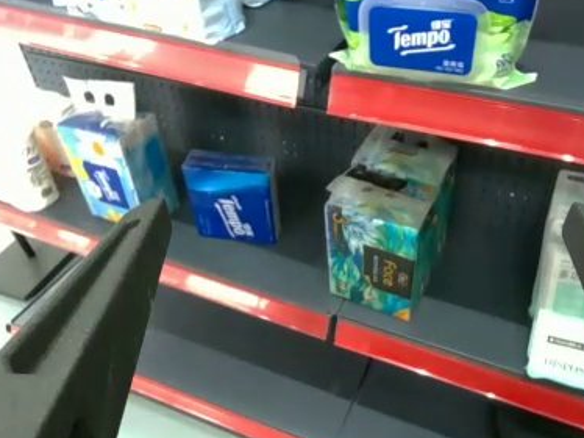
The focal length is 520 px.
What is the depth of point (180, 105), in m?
0.995
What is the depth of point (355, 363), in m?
1.106
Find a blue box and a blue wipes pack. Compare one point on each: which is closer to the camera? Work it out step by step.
Blue box: at (230, 179), depth ≈ 79.8 cm
Blue wipes pack: at (434, 24), depth ≈ 43.8 cm
Comparison: 43.8 < 79.8
Answer: blue wipes pack
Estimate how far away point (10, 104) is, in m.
0.870
